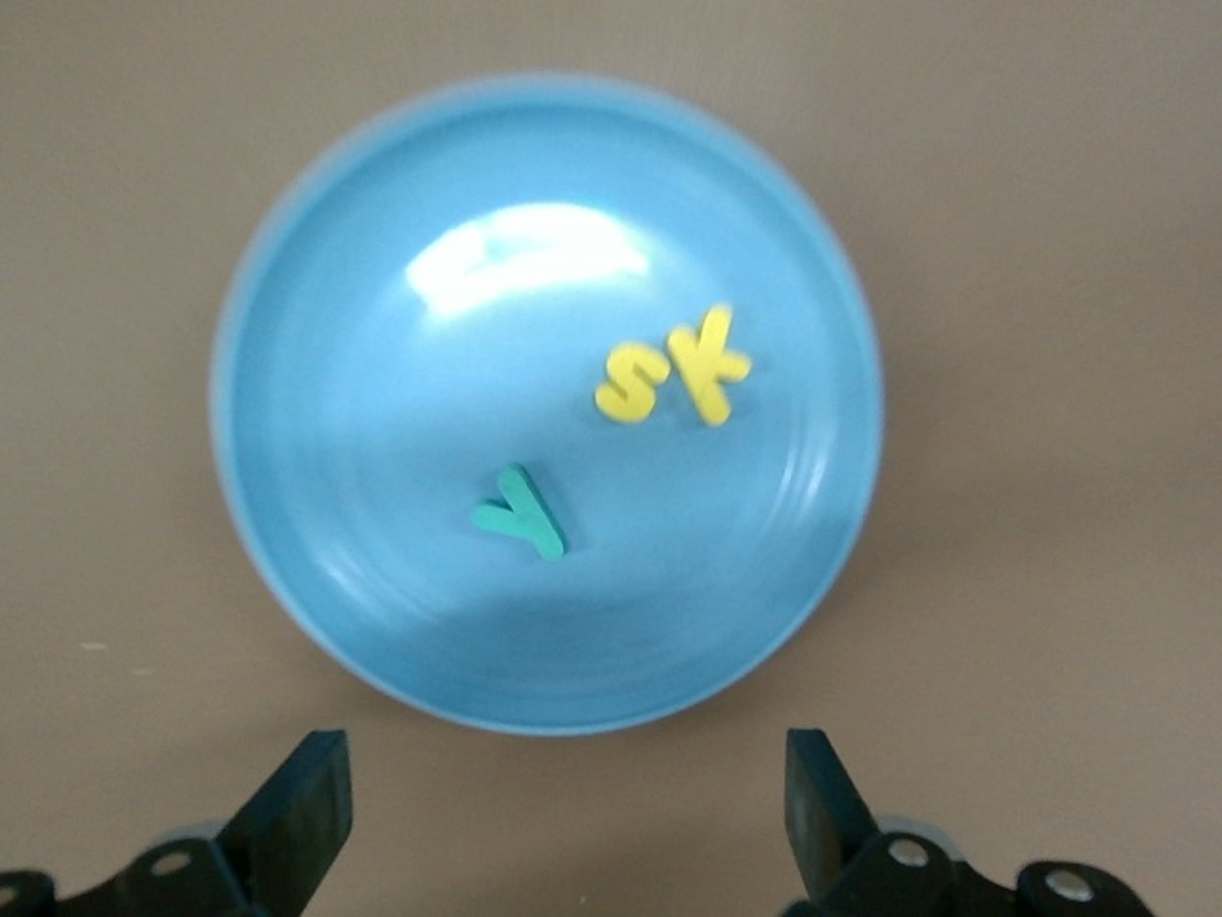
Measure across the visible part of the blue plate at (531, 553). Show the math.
Actual size ≈ 19.7 cm
Edges: (212, 405), (881, 405)
Size in pixels = 881 - 212 = 669 px
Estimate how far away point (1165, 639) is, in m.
0.278
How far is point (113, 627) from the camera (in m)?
0.253
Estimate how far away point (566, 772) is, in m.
0.275
